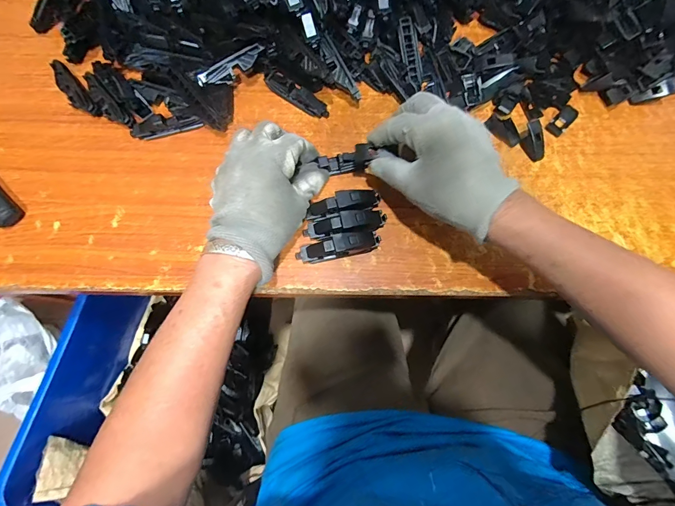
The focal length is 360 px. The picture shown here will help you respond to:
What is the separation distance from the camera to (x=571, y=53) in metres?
0.41

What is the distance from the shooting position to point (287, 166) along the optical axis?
0.31m

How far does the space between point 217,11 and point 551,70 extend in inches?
14.51

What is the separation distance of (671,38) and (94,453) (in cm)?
66.0

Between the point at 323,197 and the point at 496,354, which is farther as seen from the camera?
the point at 496,354

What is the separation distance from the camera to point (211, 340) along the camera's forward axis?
0.28 m

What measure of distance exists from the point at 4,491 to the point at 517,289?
77.4cm

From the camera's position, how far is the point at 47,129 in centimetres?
38.0

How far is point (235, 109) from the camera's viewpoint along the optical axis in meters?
0.39

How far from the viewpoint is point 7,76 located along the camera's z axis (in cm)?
39.3

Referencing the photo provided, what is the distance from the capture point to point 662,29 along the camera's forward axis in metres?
0.38

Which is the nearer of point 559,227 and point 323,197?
point 559,227

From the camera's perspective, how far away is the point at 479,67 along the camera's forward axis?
0.40 m

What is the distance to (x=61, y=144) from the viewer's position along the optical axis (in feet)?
1.24

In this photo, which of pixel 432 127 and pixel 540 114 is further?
pixel 540 114

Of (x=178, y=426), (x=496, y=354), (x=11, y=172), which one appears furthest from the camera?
(x=496, y=354)

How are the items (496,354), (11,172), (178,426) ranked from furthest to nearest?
(496,354) → (11,172) → (178,426)

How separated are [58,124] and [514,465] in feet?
1.91

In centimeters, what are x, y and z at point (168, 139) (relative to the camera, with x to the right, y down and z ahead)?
(-18.2, -12.1, 38.1)

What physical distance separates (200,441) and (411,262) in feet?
0.78

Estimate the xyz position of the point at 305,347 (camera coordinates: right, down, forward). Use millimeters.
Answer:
(-39, 115, 433)

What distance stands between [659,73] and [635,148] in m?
0.08

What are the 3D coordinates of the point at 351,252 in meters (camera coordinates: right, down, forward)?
(0.013, 0.000, 0.345)
